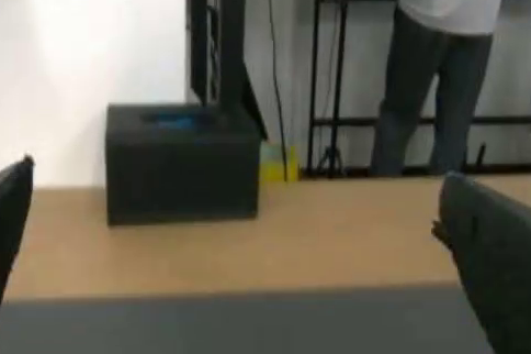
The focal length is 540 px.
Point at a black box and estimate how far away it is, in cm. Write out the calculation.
Position in the image: (181, 161)
Opposite edges: (106, 165), (258, 165)
Size in the image = 258 − 106 = 152 px
Physical size ≈ 19.4 cm
Distance from the camera = focal length × physical size ÷ size in the image = 540 × 19.4 ÷ 152 = 68.9 cm
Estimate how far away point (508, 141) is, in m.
3.077
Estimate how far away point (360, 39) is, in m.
2.923
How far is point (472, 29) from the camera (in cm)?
201.1
